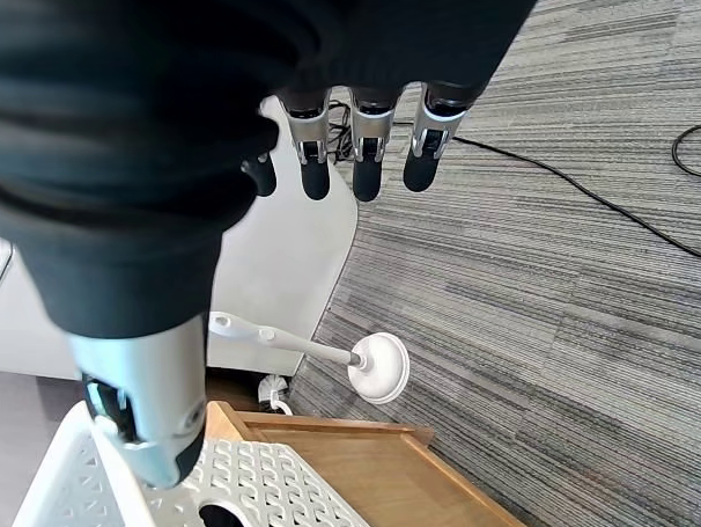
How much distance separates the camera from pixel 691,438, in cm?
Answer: about 44.2 cm
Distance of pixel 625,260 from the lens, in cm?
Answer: about 56.1 cm
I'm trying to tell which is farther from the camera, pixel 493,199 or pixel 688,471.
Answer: pixel 493,199
